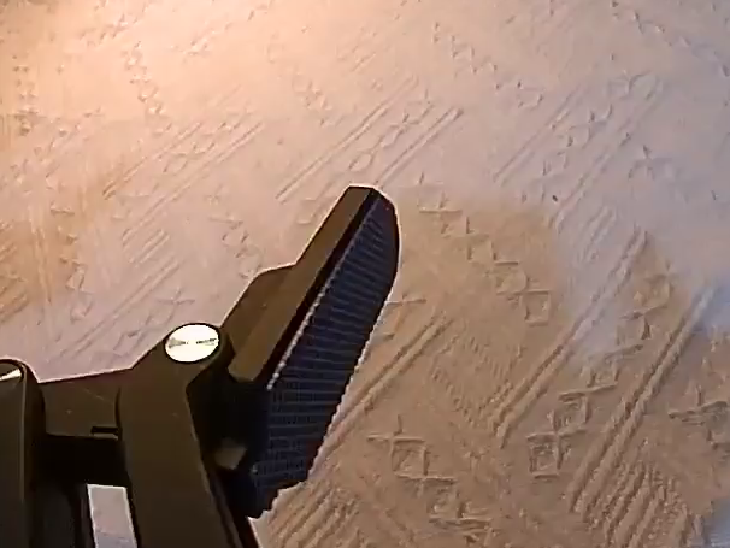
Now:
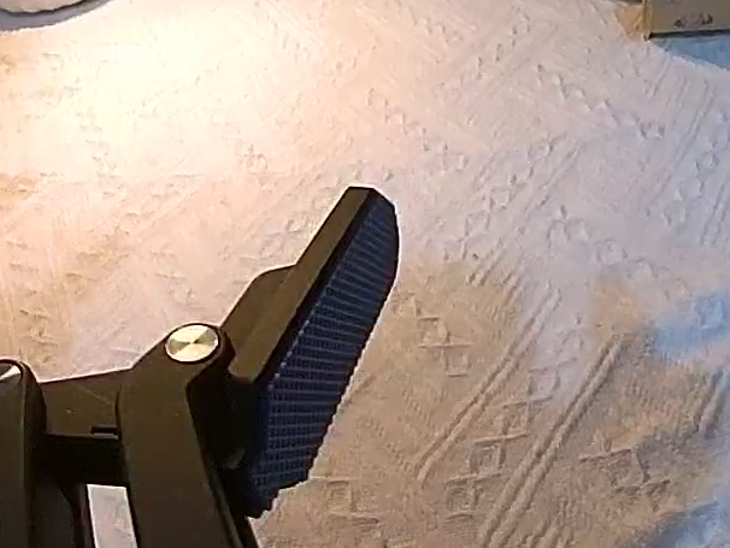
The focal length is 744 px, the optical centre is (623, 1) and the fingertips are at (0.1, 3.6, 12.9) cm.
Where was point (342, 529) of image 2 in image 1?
[410, 493]
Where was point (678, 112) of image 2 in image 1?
out of view
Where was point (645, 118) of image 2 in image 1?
[727, 56]
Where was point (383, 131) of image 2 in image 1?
[451, 68]
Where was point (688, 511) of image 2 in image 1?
out of view
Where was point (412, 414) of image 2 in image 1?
[490, 366]
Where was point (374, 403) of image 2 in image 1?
[447, 354]
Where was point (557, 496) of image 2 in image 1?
[647, 454]
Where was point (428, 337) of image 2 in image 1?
[506, 283]
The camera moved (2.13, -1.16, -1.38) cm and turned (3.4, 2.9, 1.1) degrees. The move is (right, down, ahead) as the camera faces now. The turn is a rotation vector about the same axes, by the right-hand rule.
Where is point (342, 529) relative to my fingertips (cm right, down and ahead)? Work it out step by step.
In image 1: (410, 493)
Lens distortion: too large to triangulate
Depth ≈ 17.6 cm
Right of the camera ≈ -8.7 cm
Down from the camera ≈ 16.4 cm
From the fingertips = (right, down, depth) - fingertips = (-8.7, 16.4, 17.6) - (0.1, 3.6, 12.9) = (-8.8, 12.8, 4.7) cm
Would the fingertips close on that exact spot? no
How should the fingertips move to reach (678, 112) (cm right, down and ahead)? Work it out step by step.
In image 1: out of view, so can't triangulate
Depth ≈ 35.6 cm
Right of the camera = (x - centre x) * depth / focal length = (678 - 623) * 35.6 / 744 = 2.6 cm
Down from the camera = (y - centre y) * depth / focal length = (112 - 1) * 35.6 / 744 = 5.3 cm
From the fingertips = (right, down, depth) - fingertips = (2.6, 5.3, 35.6) - (0.1, 3.6, 12.9) = (2.5, 1.7, 22.7) cm
Would the fingertips close on that exact spot? no
